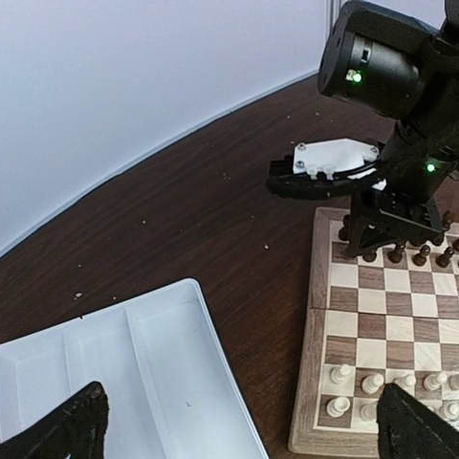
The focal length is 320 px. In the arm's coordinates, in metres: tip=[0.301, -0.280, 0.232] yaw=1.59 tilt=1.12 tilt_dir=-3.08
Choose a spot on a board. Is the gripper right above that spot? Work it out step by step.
Board: at (394, 320)
Where the gripper would land: (261, 441)
Offset right in the picture ≈ 0.139 m
Offset up in the picture ≈ 0.109 m
Picture right, in the arm's axes = (cos(yaw), sin(yaw)) = (cos(1.59), sin(1.59)) = (-0.019, 1.000)
Picture up, in the arm's axes = (-sin(yaw), cos(yaw)) = (-1.000, -0.019)
Move = offset right × picture right + offset up × picture up = 0.139 × (-0.019, 1.000) + 0.109 × (-1.000, -0.019) = (-0.112, 0.137) m
Target = tip + move = (0.301, -0.280) + (-0.112, 0.137) = (0.189, -0.143) m
Distance to move = √((-0.112)² + 0.137²) = 0.177 m
Lined up (within 0.02 m)? 0.177 ≥ 0.02, so no
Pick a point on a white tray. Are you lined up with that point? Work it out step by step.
White tray: at (151, 346)
Where the gripper would land: (261, 441)
Offset right in the picture ≈ -0.118 m
Offset up in the picture ≈ 0.101 m
Picture right, in the arm's axes = (cos(yaw), sin(yaw)) = (cos(1.59), sin(1.59)) = (-0.019, 1.000)
Picture up, in the arm's axes = (-sin(yaw), cos(yaw)) = (-1.000, -0.019)
Move = offset right × picture right + offset up × picture up = -0.118 × (-0.019, 1.000) + 0.101 × (-1.000, -0.019) = (-0.099, -0.120) m
Target = tip + move = (0.301, -0.280) + (-0.099, -0.120) = (0.202, -0.400) m
Distance to move = √((-0.099)² + (-0.120)²) = 0.156 m
Lined up (within 0.02 m)? 0.156 ≥ 0.02, so no
